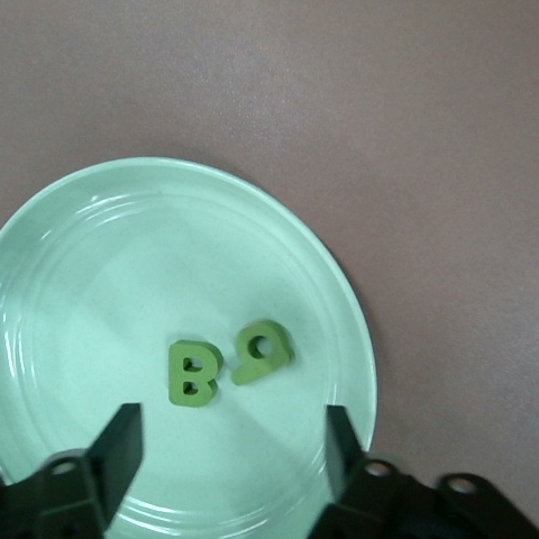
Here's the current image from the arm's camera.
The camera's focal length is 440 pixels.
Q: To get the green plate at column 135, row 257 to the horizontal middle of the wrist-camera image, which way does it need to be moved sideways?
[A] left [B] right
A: [B] right
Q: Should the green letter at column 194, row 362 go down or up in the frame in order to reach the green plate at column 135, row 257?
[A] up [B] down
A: [A] up
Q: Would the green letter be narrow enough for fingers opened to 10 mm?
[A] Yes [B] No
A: [B] No
